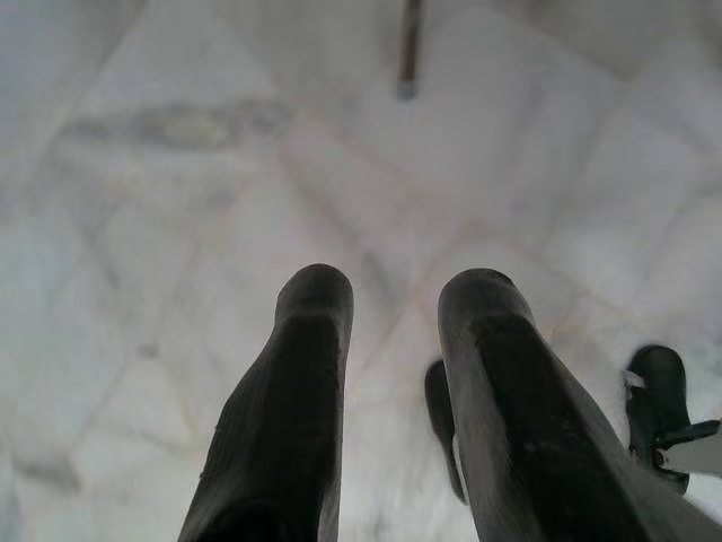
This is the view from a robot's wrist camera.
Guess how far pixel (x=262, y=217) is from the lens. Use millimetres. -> approx. 652 mm
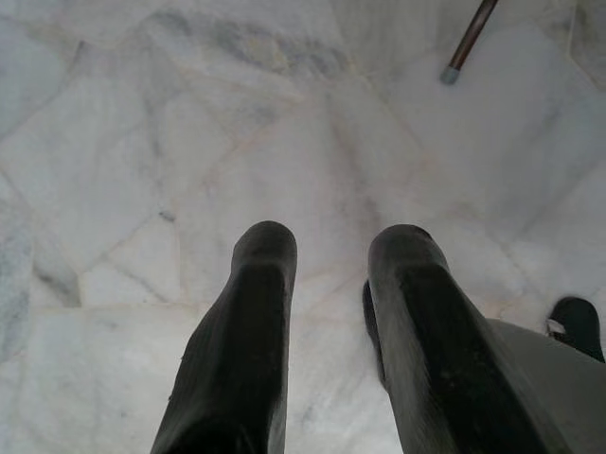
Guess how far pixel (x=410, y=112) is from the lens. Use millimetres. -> approx. 629 mm
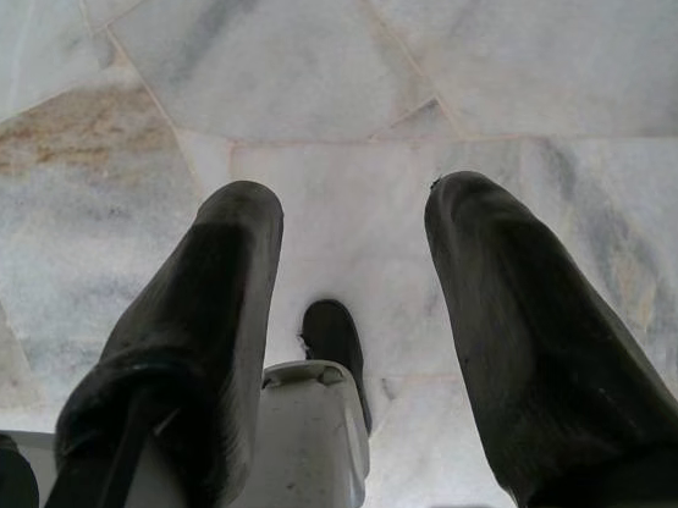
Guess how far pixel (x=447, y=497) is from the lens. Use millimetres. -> approx. 645 mm
